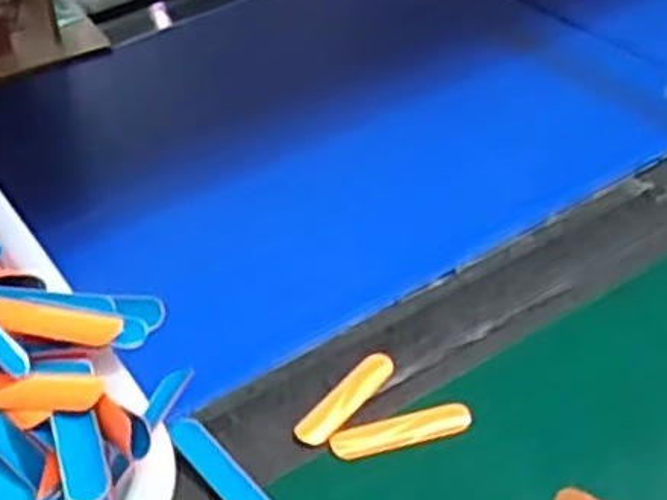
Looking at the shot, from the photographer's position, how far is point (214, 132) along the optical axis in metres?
0.659

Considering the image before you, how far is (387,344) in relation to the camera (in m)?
0.469

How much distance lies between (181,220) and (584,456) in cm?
30.9

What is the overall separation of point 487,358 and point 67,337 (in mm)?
205

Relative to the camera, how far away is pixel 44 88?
682 millimetres

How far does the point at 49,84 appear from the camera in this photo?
2.243 feet

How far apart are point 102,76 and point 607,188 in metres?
0.351

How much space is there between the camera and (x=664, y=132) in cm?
59.7

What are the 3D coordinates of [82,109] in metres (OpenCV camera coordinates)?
(-0.172, -0.096, 0.669)

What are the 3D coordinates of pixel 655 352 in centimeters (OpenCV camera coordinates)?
(14.9, 4.8, 46.3)

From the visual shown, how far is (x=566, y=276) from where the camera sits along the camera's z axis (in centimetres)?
50.1

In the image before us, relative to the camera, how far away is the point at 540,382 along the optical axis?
17.95 inches

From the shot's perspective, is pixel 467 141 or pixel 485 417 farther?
pixel 467 141

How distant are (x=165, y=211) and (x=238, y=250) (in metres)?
0.053

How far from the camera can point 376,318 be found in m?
0.484

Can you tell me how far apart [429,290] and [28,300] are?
208 mm

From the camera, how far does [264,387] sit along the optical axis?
1.485ft

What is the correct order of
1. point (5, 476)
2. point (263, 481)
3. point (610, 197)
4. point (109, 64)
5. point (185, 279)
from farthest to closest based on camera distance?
1. point (109, 64)
2. point (185, 279)
3. point (610, 197)
4. point (263, 481)
5. point (5, 476)

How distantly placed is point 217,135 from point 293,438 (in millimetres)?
287

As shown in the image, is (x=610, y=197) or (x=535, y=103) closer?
(x=610, y=197)

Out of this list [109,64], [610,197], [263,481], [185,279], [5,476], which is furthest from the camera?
[109,64]

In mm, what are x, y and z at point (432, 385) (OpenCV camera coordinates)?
(46, 63, 456)

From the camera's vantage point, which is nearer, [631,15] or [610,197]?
[610,197]
